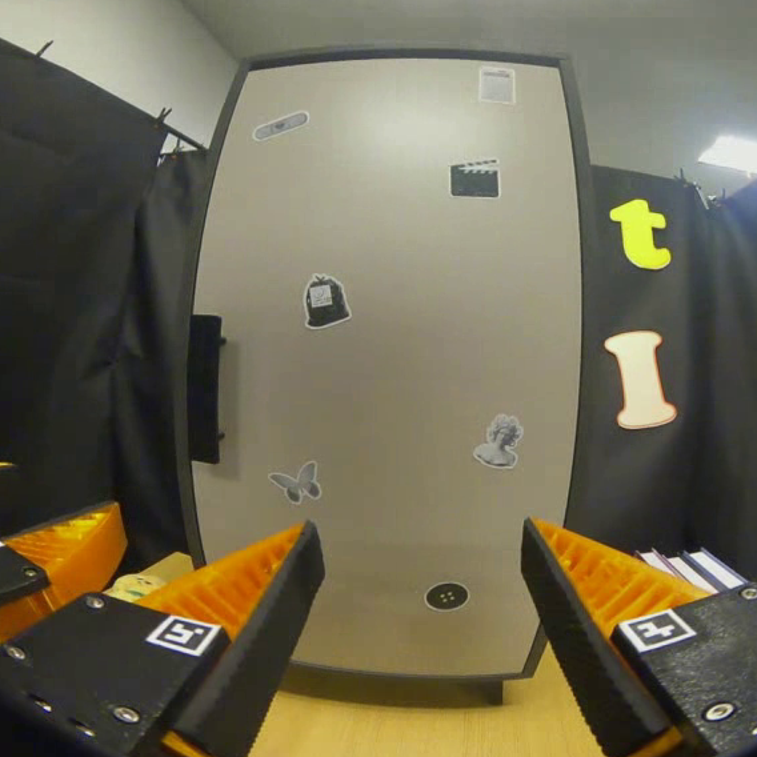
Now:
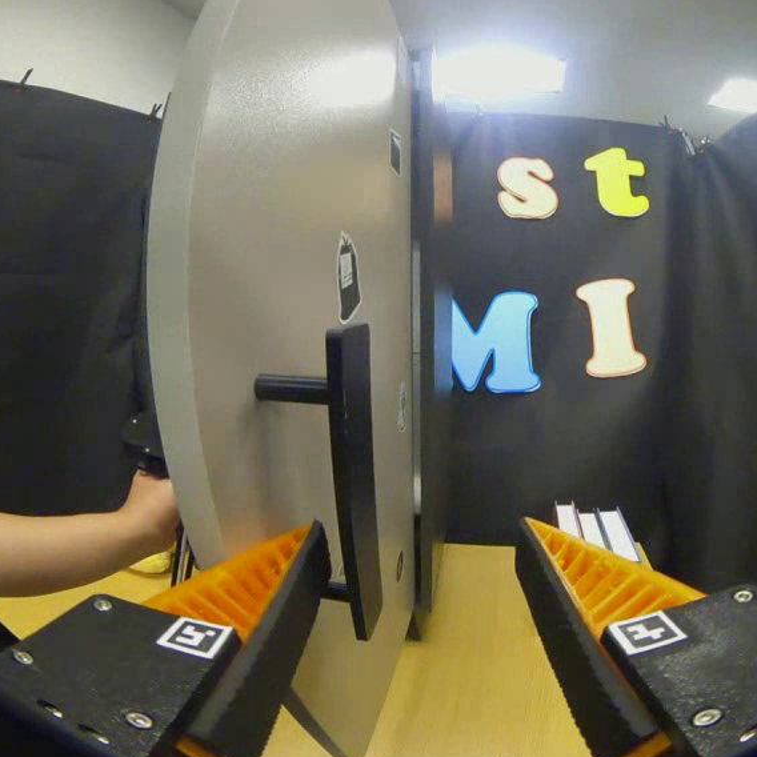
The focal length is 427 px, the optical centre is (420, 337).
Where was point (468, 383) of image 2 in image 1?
hidden
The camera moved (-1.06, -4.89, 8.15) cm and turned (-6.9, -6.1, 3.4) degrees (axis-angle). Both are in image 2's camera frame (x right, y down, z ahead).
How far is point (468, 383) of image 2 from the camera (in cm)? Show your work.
In image 1: hidden, so can't triangulate
Depth ≈ 92.2 cm
